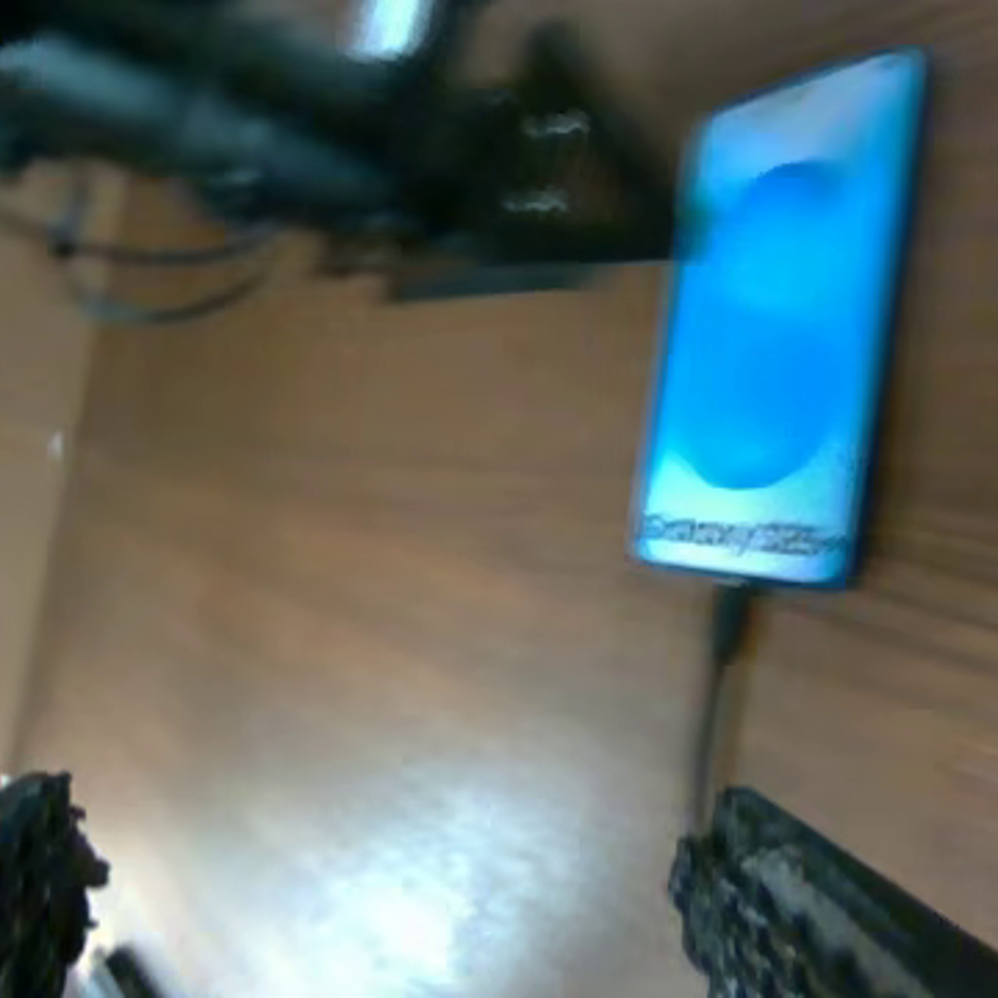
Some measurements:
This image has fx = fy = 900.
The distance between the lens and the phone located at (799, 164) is 27.8 centimetres.
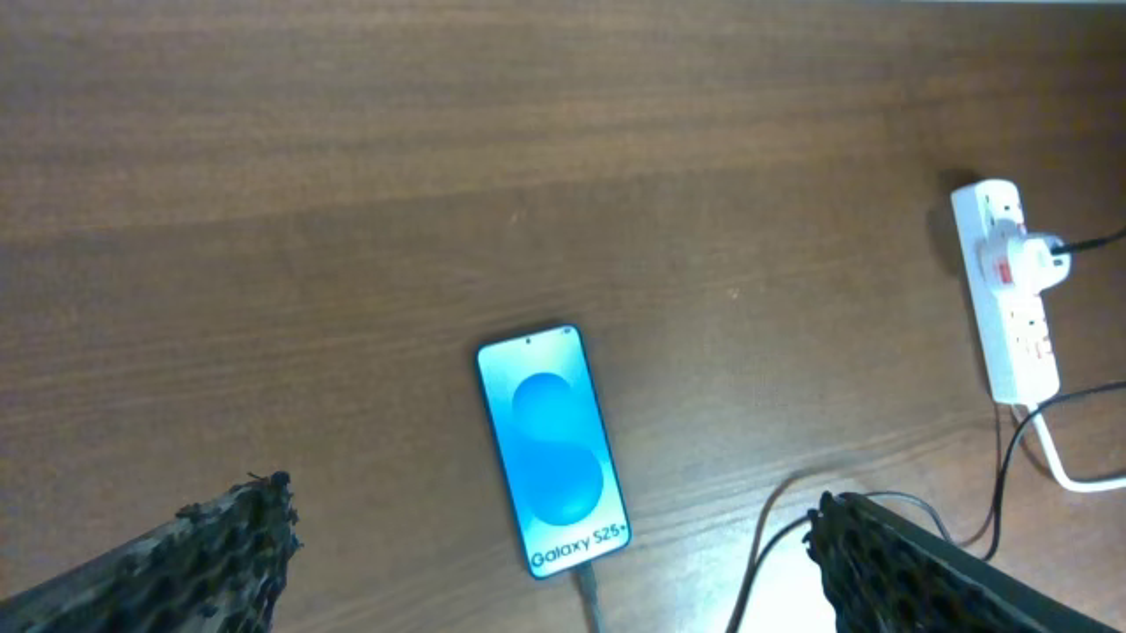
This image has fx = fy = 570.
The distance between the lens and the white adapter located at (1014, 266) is 48.5 centimetres.
